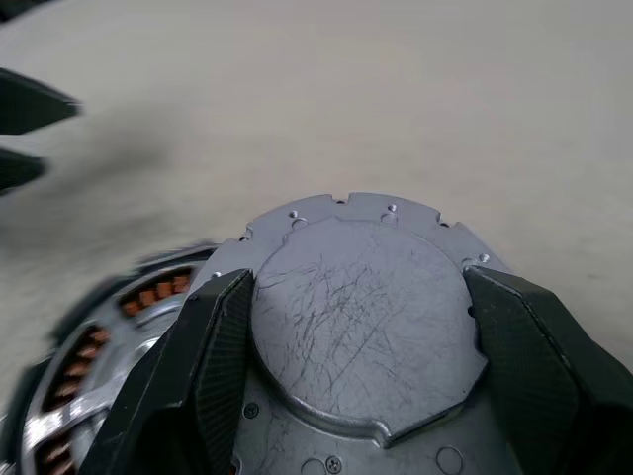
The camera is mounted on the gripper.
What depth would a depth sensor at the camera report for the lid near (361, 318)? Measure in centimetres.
9.4 centimetres

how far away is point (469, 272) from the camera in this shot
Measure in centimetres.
9.9 centimetres

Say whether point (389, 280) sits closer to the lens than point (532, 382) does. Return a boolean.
False

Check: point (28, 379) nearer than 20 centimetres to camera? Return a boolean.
True

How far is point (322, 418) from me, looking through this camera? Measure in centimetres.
7.9 centimetres

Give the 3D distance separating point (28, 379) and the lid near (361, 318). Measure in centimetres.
11.4 centimetres

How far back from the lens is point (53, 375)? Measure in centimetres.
11.9 centimetres

